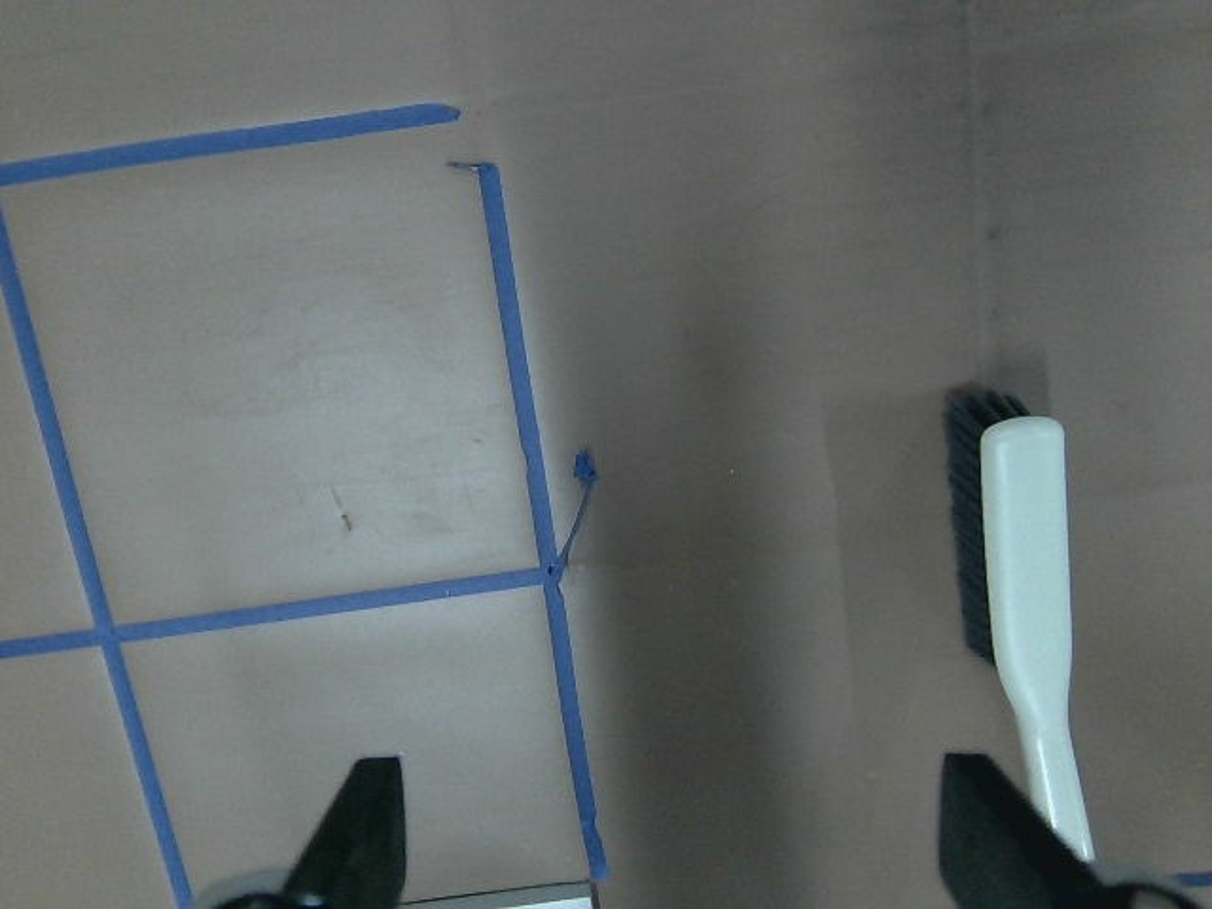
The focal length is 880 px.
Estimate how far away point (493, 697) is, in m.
0.487
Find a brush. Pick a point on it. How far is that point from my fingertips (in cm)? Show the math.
Where the fingertips would meet: at (679, 773), depth ≈ 16.0 cm
Brush: at (1004, 449), depth ≈ 41.0 cm
Forward = object depth − fingertip depth = 41.0 − 16.0 = 25.0 cm
Right of the fingertips ≈ 17.1 cm
Down from the fingertips ≈ -6.1 cm
Distance = √(forward² + right² + down²) = √(25.0² + 17.1² + (-6.1)²) = 30.9 cm
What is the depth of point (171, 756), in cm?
48.7
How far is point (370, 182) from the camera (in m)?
0.427
